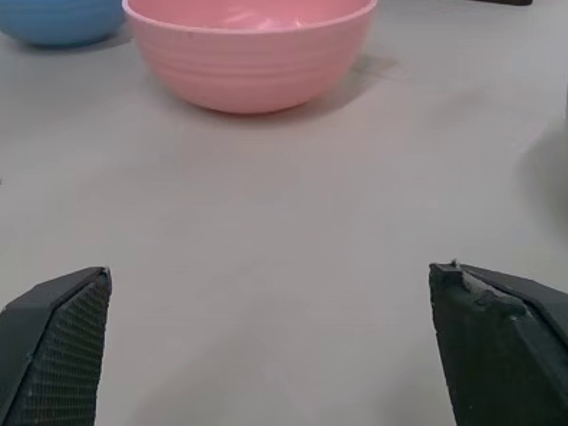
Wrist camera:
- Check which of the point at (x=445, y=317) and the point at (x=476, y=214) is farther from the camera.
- The point at (x=476, y=214) is more distant.
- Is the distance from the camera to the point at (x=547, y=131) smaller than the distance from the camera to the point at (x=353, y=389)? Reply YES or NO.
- NO
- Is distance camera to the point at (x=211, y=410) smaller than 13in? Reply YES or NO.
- YES
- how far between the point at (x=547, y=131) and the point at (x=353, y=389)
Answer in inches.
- My estimate is 7.8in.
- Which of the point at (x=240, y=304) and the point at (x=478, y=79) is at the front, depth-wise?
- It looks like the point at (x=240, y=304) is nearer.
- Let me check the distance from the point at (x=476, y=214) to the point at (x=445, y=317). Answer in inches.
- ~5.6in
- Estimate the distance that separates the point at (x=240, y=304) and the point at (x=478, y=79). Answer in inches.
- Estimated: 9.3in.
